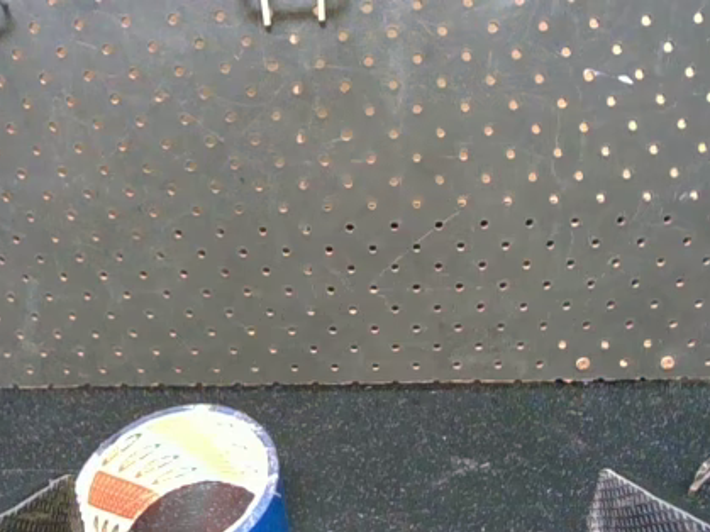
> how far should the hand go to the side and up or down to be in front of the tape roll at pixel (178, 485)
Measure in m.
left: 0.087; down: 0.149
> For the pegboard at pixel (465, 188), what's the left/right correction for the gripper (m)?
right: 0.068
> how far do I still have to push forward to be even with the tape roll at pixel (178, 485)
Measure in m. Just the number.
0.141
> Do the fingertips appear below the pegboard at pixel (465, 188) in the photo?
yes
